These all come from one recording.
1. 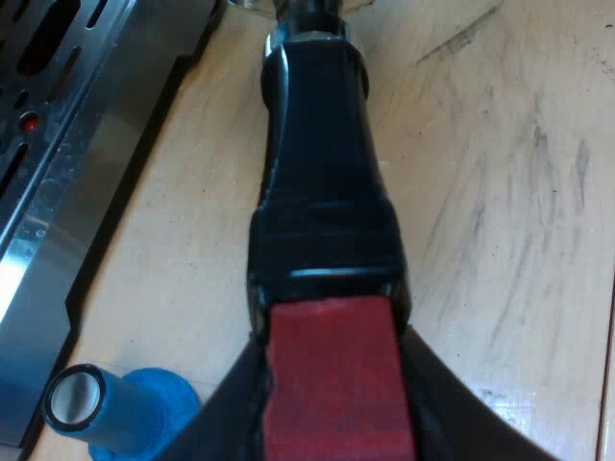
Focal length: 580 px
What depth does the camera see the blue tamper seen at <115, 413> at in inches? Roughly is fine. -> 8
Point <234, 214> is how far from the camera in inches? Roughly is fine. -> 12
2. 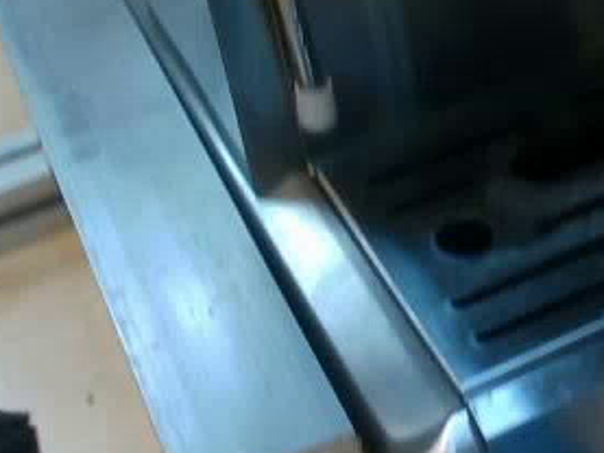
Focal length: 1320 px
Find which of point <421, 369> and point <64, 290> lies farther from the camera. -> point <64, 290>
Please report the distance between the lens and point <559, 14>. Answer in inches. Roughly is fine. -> 18
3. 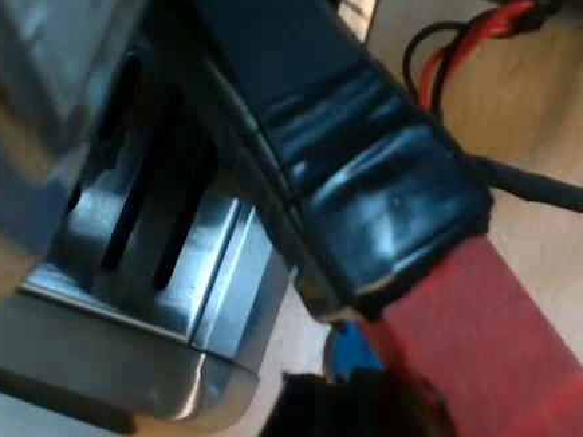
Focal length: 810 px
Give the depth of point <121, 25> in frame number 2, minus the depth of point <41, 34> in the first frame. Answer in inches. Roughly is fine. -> 9
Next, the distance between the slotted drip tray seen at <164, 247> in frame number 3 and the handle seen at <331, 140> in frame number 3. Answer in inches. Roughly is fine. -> 6
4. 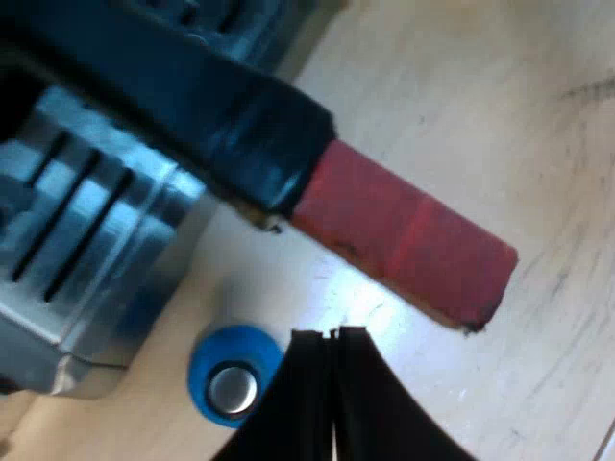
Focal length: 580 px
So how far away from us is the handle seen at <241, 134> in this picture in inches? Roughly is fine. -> 5
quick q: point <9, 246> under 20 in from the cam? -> Yes.
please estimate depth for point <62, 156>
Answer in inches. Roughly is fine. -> 10
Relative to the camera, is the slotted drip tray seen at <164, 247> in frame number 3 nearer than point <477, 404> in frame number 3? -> No.
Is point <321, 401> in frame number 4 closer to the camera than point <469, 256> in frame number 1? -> Yes.
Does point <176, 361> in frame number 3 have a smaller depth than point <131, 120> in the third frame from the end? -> Yes.
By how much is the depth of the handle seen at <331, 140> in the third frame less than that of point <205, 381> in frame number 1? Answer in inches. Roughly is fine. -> 6
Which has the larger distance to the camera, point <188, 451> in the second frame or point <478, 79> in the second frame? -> point <478, 79> in the second frame
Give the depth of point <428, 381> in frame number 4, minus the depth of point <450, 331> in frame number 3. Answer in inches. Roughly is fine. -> 8
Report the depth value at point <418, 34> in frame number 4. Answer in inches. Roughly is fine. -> 13
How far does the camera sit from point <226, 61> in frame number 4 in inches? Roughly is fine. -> 5
